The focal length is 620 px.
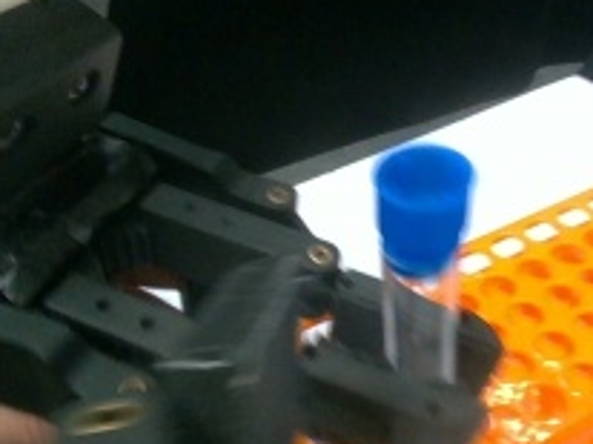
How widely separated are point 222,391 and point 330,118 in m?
1.221

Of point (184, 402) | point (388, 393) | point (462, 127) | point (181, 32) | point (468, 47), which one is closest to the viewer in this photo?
point (184, 402)

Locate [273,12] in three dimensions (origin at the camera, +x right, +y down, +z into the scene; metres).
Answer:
(-0.033, -0.355, 1.109)

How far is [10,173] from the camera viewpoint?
153mm

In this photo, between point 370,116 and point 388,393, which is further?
point 370,116

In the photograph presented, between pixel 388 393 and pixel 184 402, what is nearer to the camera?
pixel 184 402

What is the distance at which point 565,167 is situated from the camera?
17.57 inches

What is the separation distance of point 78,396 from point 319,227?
1.092ft

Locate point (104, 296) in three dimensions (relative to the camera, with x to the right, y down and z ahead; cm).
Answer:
(-4.1, 1.6, 14.2)

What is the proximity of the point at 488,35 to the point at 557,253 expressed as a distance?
113.2 centimetres

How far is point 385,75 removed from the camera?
127.4cm

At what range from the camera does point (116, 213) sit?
164mm

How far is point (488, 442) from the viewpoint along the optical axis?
9.38 inches

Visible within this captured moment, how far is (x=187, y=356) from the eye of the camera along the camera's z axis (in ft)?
0.256

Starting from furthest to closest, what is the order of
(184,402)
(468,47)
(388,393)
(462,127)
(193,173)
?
(468,47) > (462,127) > (193,173) > (388,393) > (184,402)

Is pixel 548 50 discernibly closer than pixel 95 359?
No

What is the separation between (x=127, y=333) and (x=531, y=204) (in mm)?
352

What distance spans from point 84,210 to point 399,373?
0.086m

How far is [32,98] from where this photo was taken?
147 millimetres

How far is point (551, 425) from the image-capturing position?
0.237 metres

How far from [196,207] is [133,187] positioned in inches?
0.66

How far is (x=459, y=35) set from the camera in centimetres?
130.3

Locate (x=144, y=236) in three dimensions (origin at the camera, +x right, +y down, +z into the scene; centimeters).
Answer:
(-3.8, 0.4, 16.8)
